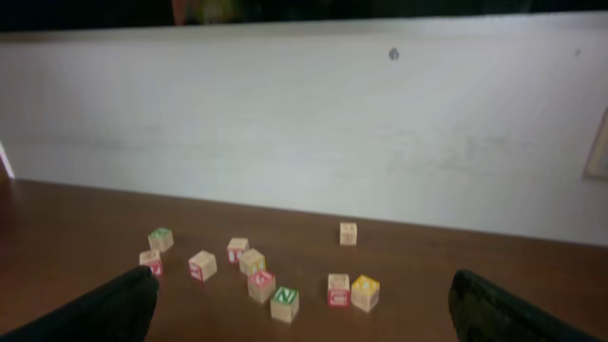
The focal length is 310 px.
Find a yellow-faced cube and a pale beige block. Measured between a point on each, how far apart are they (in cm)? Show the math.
Yellow-faced cube: at (366, 286), depth ~ 43.4 cm
Pale beige block: at (347, 227), depth ~ 57.7 cm
Difference across the image ~ 5.7 cm
Depth difference = 57.7 - 43.4 = 14.3 cm
Distance = sqrt(difference across the image**2 + depth difference**2) = sqrt(5.7**2 + 14.3**2) = 15.4 cm
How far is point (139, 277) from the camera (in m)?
0.09
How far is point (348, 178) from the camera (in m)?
0.65
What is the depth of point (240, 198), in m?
0.73
